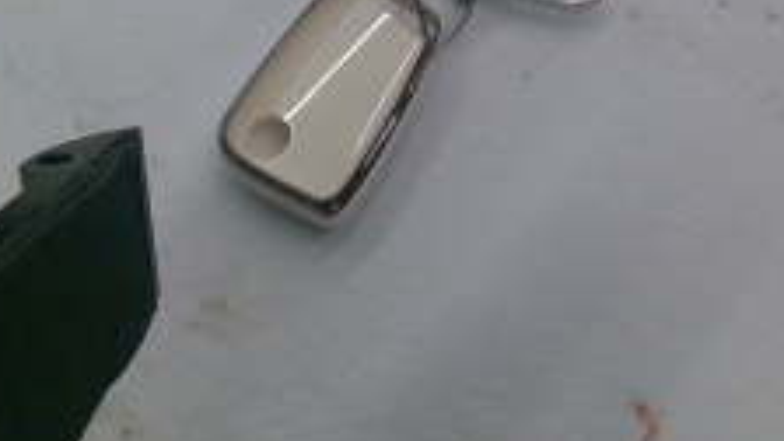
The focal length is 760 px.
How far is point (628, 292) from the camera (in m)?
0.191
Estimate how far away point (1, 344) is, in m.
0.065
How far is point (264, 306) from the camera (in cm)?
19.2
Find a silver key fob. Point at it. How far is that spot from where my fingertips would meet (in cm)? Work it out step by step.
Where the fingertips would meet: pixel (474, 176), depth ≈ 11.4 cm
Silver key fob: pixel (323, 103), depth ≈ 20.1 cm
Forward = object depth - fingertip depth = 20.1 - 11.4 = 8.7 cm
Right of the fingertips ≈ -3.2 cm
Down from the fingertips ≈ -1.4 cm
Distance = √(forward² + right² + down²) = √(8.7² + (-3.2)² + (-1.4)²) = 9.4 cm
